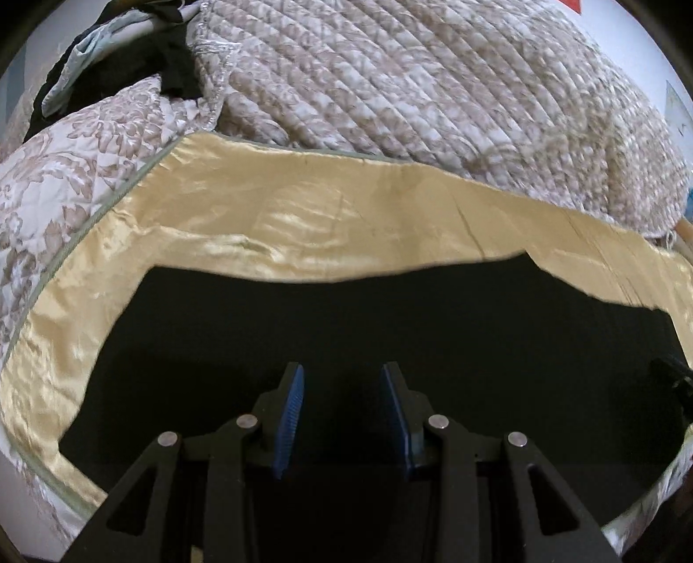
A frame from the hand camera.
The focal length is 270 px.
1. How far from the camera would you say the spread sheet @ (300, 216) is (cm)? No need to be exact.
26 cm from the camera.
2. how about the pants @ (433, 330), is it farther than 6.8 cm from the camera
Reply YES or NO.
YES
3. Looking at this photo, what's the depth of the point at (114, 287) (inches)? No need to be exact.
It's about 6 in away.
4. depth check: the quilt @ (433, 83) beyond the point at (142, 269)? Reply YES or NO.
YES
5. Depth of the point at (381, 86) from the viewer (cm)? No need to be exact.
Close to 36 cm.
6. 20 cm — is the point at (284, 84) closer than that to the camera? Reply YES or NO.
NO
